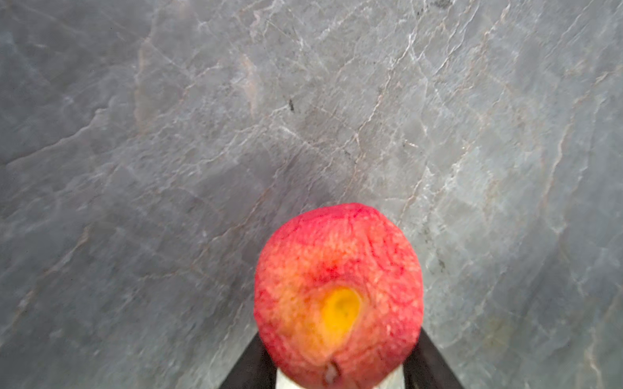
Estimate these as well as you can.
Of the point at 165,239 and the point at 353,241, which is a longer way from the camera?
The point at 165,239.
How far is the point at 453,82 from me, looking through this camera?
14.9 centimetres.
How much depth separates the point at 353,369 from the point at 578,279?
8.7 centimetres.
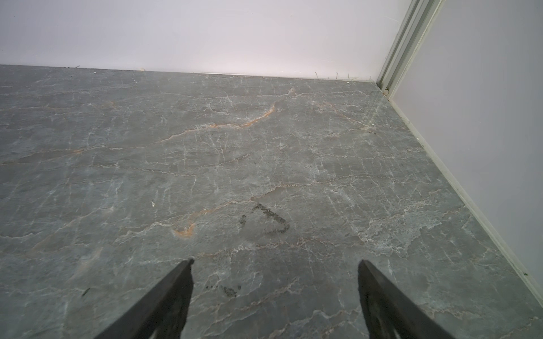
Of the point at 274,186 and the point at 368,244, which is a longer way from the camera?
The point at 274,186.
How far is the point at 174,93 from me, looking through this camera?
32.7 centimetres.
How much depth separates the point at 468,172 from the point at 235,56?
11.4 centimetres.
